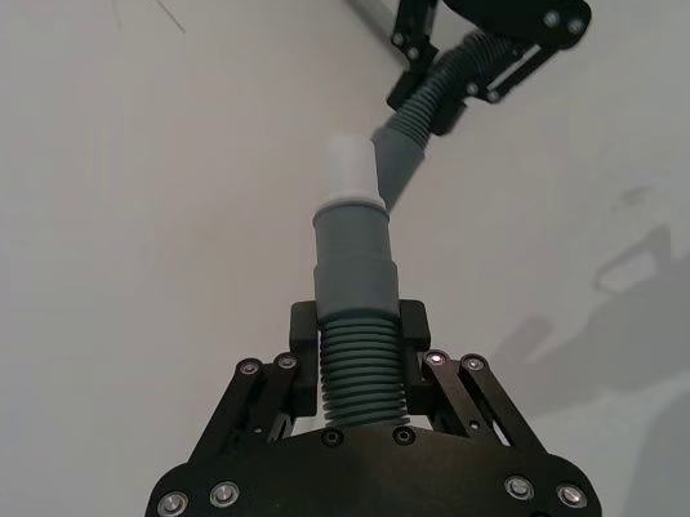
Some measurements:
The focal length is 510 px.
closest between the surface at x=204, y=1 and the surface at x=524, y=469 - the surface at x=524, y=469
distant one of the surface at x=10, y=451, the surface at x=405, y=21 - the surface at x=10, y=451
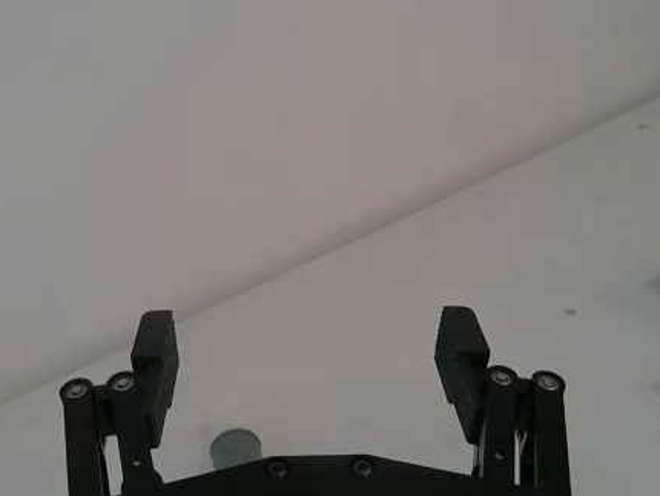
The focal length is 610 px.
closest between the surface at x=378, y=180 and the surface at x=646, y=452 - the surface at x=646, y=452
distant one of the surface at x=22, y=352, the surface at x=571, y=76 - the surface at x=571, y=76
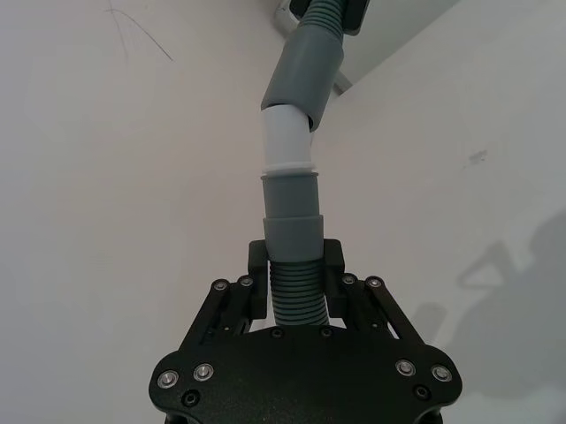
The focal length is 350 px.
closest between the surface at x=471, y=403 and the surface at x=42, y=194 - the surface at x=471, y=403
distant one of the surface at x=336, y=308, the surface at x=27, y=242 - the surface at x=27, y=242
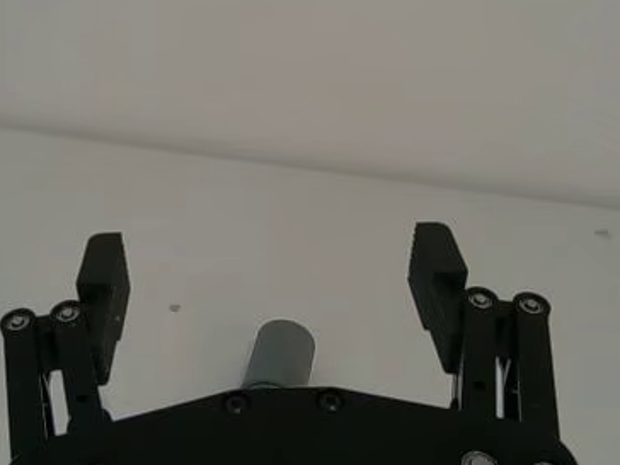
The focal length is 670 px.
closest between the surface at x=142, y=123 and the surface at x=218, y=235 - the surface at x=218, y=235
